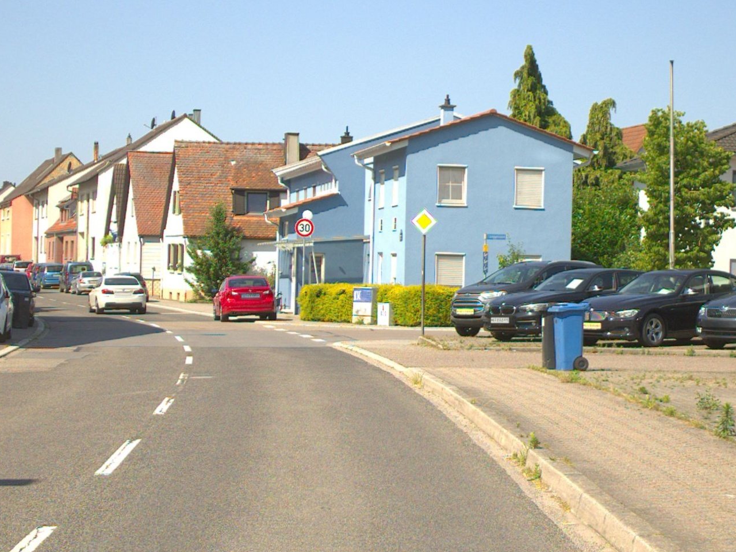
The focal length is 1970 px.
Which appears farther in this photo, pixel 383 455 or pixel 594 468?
pixel 383 455

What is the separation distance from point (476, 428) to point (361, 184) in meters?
53.9

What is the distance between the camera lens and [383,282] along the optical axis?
194 feet

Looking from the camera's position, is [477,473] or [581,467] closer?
[581,467]

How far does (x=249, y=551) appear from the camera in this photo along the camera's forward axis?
34.5ft

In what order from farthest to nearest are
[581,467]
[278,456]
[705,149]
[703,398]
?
[705,149]
[703,398]
[278,456]
[581,467]

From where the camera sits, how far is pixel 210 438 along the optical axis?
17530 mm

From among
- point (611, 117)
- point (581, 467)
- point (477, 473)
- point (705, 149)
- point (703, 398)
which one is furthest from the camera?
point (611, 117)

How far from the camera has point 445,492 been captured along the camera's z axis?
1341cm

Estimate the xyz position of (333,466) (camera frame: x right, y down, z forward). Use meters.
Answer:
(-0.27, 1.46, 15.24)

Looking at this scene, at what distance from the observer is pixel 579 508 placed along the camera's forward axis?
41.4ft

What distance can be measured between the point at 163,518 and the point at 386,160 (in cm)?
6013

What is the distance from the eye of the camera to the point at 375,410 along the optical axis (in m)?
20.7

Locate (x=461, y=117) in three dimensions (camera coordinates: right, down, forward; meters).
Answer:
(3.36, -5.67, 71.00)

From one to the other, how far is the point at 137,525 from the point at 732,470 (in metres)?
4.40

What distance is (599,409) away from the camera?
19.0 m

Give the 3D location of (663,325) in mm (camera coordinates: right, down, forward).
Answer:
(5360, 883, 35743)

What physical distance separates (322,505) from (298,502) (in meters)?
0.19

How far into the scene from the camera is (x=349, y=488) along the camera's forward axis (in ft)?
44.4

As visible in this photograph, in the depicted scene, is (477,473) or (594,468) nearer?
(594,468)

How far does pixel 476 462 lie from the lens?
15.5 m

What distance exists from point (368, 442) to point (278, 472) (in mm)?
2439

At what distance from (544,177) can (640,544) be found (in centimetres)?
5261
